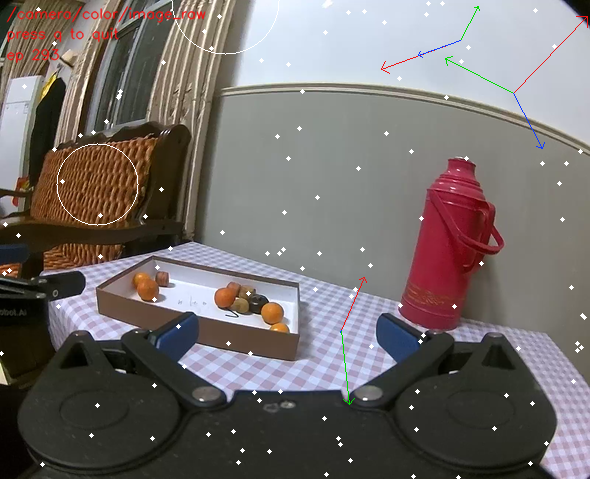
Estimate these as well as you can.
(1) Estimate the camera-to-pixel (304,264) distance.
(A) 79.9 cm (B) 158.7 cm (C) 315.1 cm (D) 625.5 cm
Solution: A
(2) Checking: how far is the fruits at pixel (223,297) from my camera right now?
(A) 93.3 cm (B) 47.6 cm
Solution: B
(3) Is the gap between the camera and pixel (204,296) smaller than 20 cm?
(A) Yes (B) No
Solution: B
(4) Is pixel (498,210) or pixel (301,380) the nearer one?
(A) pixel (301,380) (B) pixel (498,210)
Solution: A
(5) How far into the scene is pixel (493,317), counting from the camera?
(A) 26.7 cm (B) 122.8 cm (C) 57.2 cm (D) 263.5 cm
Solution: C
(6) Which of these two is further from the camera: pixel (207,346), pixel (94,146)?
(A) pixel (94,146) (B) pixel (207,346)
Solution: A
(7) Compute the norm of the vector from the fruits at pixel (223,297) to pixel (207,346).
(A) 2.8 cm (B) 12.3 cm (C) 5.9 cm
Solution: B
